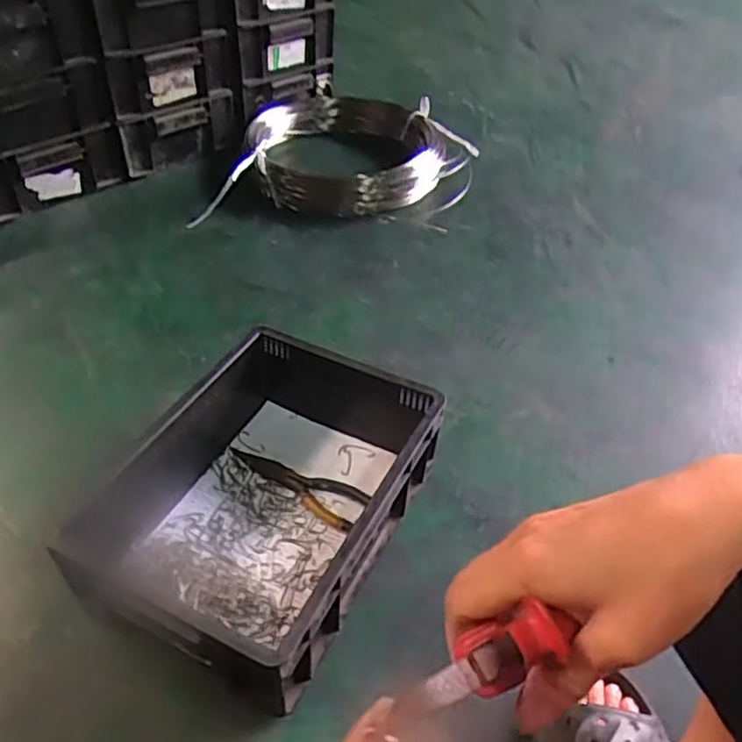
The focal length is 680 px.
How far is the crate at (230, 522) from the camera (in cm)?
69.4
